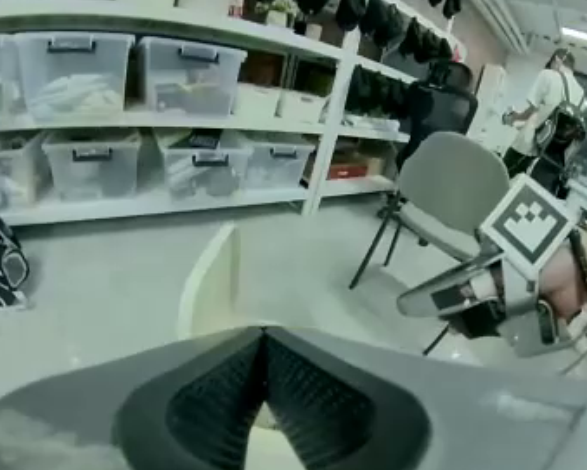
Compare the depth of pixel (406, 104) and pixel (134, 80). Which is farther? pixel (406, 104)
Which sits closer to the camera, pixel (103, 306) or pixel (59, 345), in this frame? pixel (59, 345)
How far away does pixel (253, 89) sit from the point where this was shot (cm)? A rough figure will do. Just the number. 110
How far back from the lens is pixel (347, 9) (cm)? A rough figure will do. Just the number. 100
